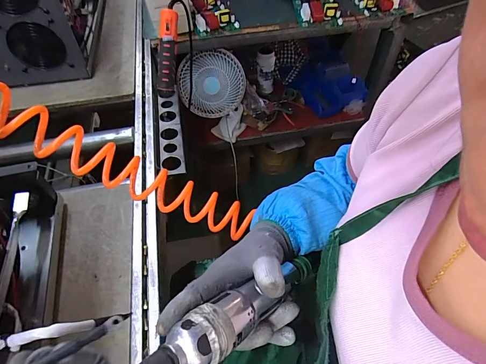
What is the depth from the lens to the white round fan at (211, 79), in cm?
102.6
